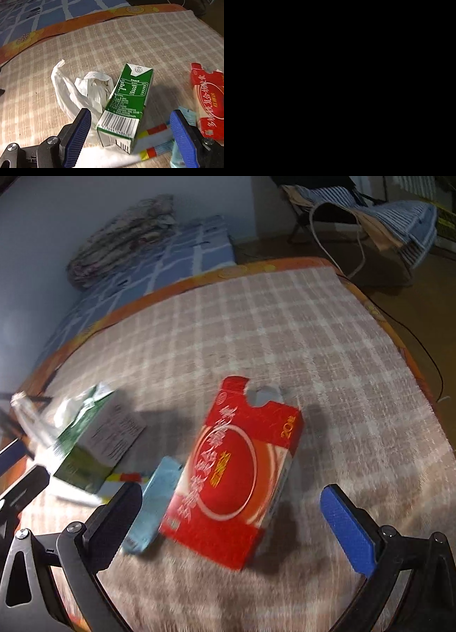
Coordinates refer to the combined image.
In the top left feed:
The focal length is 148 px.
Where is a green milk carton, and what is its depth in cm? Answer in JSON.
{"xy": [126, 105], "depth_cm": 16.5}
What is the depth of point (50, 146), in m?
0.067
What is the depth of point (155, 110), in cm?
23.1
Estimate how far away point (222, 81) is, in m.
0.239
